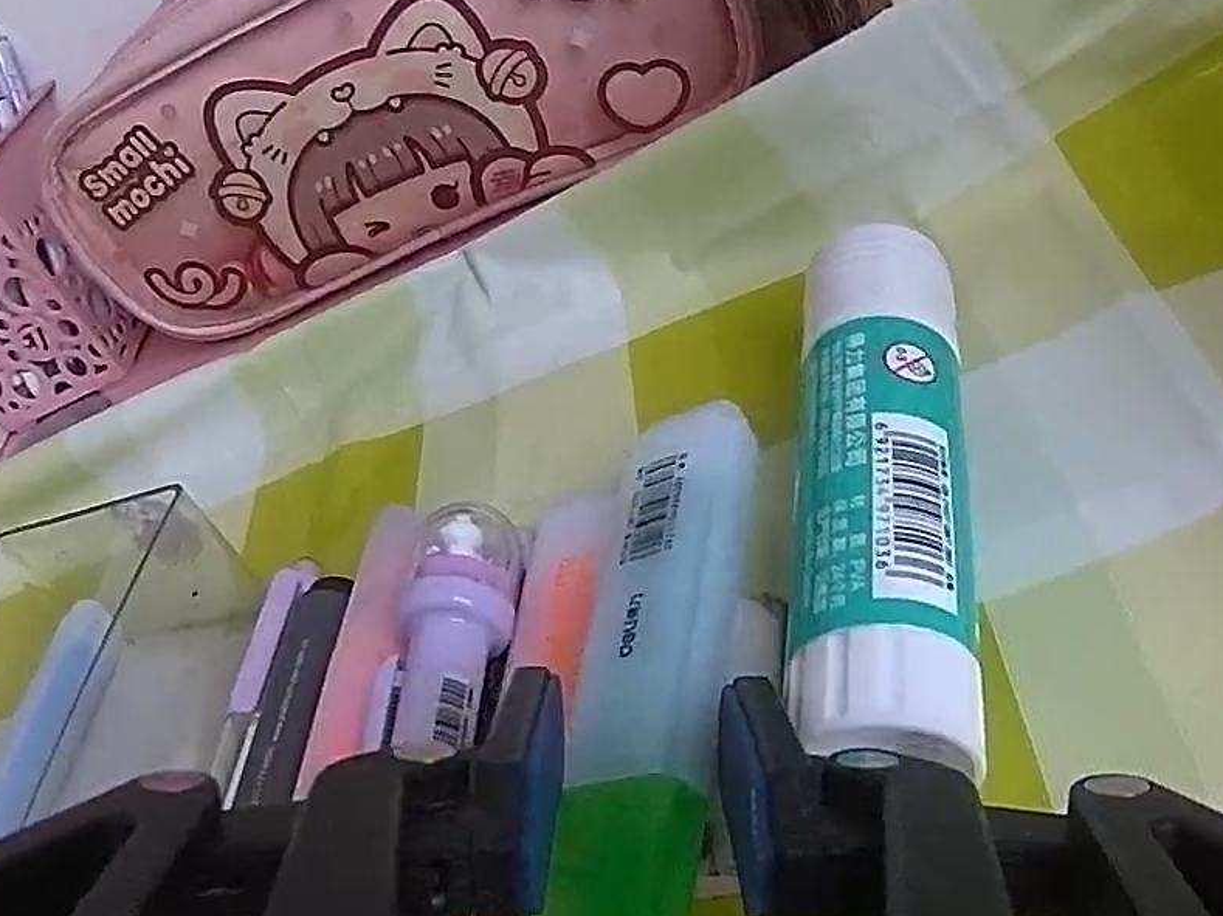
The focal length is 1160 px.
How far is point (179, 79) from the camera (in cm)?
31.0
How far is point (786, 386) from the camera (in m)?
0.245
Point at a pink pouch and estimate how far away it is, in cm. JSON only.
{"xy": [430, 45], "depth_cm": 31.0}
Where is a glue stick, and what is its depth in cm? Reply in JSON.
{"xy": [885, 674], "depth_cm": 15.0}
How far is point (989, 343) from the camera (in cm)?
22.6
